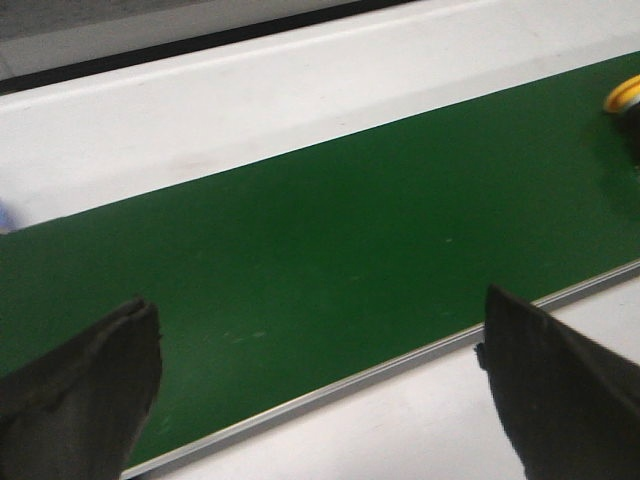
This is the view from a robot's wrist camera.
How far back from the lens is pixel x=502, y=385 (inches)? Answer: Approx. 3.9 in
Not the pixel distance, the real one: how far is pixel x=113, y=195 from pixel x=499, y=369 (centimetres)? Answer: Approx. 34.0 cm
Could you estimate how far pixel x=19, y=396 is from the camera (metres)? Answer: Approx. 0.066 m
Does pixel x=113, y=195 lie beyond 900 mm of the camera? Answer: No
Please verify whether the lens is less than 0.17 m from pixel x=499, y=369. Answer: Yes
